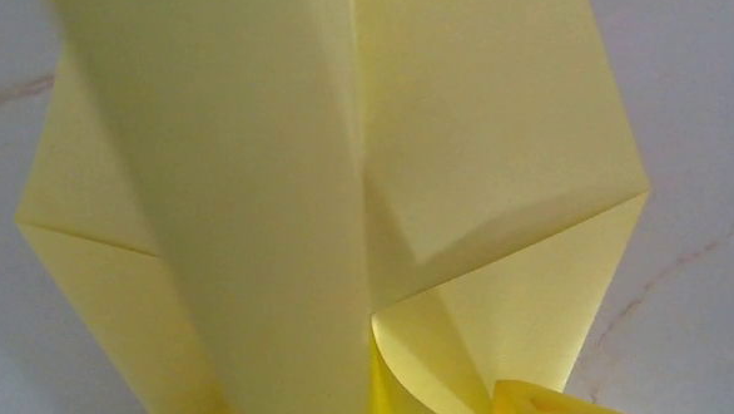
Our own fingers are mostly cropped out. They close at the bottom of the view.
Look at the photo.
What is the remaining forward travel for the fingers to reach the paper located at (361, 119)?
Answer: 1.4 cm
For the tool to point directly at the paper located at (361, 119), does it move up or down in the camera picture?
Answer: up
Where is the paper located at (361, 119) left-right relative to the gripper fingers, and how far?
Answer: left 0.8 cm
